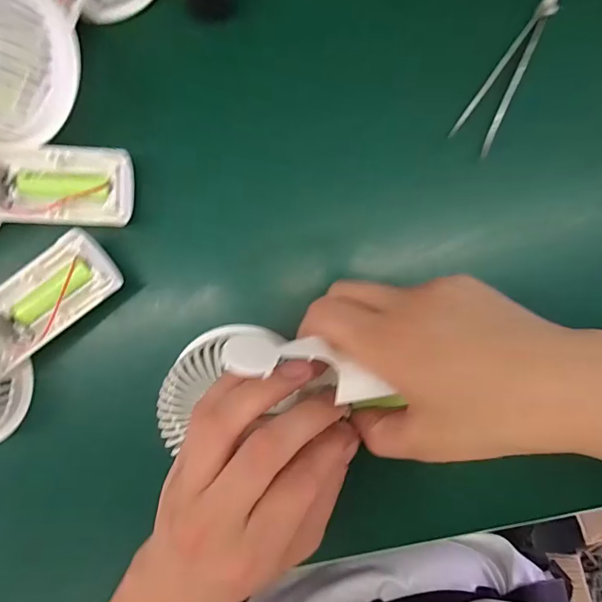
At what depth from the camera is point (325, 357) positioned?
193 millimetres

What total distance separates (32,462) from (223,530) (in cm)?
18.8

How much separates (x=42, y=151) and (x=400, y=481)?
0.309m

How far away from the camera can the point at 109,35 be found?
27.1 cm

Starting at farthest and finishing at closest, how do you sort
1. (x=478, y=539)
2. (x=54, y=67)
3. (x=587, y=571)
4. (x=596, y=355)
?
(x=587, y=571) > (x=478, y=539) > (x=54, y=67) > (x=596, y=355)

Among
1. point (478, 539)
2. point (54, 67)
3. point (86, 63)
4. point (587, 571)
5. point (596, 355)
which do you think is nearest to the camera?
point (596, 355)

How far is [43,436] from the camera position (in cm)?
28.9

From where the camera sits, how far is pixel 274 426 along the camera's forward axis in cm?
18.0

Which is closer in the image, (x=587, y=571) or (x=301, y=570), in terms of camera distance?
(x=301, y=570)

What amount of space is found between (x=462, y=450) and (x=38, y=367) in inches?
10.07

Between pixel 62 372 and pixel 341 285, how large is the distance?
0.193 metres

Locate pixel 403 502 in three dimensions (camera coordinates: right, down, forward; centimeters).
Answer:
(7.5, 14.6, 28.9)

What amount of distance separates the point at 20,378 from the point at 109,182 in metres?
0.133

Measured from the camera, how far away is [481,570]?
1.046 feet

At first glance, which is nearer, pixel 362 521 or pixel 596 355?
pixel 596 355

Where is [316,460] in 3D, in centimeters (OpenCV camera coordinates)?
(0.8, 7.7, 19.6)

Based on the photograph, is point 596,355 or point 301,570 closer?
point 596,355

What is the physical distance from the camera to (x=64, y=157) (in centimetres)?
25.3

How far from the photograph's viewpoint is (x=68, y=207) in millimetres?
251

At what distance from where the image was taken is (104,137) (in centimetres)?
30.0

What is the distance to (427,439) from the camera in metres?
0.184

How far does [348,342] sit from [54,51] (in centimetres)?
21.3

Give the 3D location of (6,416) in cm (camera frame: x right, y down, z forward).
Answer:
(-17.8, 7.2, 27.0)
